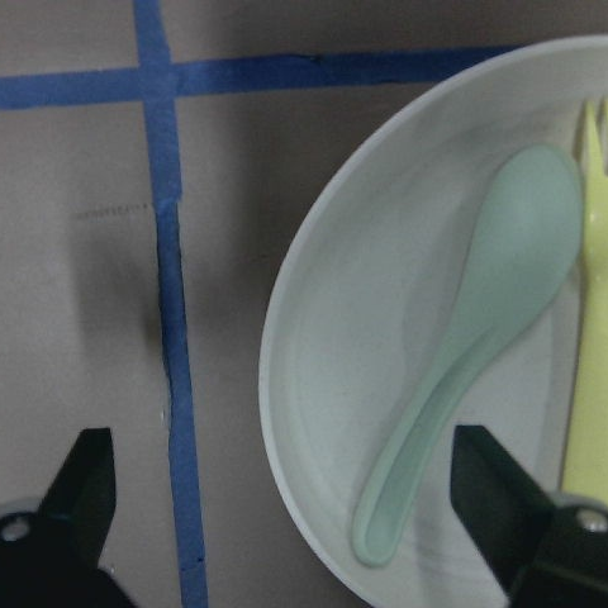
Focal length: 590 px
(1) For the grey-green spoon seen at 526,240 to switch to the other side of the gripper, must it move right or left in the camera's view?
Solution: left
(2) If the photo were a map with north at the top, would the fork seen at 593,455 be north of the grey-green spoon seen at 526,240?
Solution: no
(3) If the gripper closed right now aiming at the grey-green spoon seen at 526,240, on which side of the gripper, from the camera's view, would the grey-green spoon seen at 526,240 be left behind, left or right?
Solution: right
